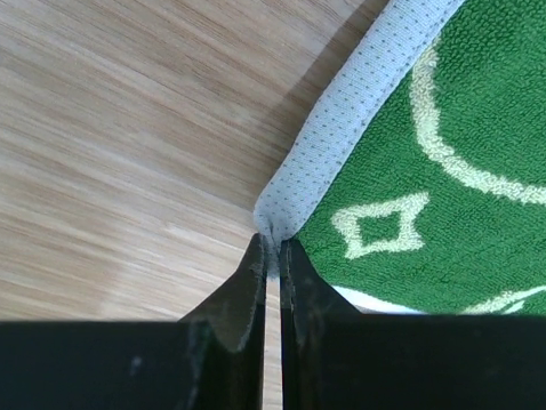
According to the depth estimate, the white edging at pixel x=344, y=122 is 13.2 centimeters from the camera.
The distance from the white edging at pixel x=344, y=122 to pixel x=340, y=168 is 1.9 centimeters.
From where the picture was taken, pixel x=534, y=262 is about 18.7 centimeters away.
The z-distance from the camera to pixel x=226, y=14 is 11.5 centimeters.
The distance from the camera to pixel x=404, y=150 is 14.4 centimeters.
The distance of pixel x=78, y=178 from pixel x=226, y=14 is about 7.0 centimeters.
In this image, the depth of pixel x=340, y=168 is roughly 14.6 centimeters.
